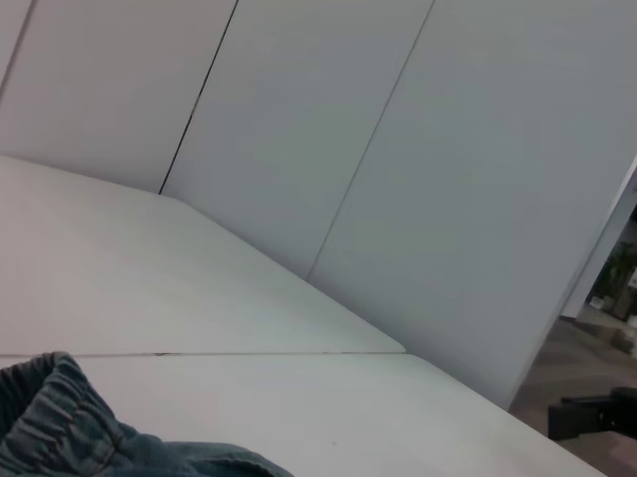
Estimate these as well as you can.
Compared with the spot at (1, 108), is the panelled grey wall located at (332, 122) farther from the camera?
yes
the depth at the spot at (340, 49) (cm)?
114.8
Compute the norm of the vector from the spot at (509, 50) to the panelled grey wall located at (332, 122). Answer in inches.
12.4
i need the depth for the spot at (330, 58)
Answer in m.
1.158
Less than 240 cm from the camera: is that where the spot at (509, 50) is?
yes
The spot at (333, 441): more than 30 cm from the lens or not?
yes
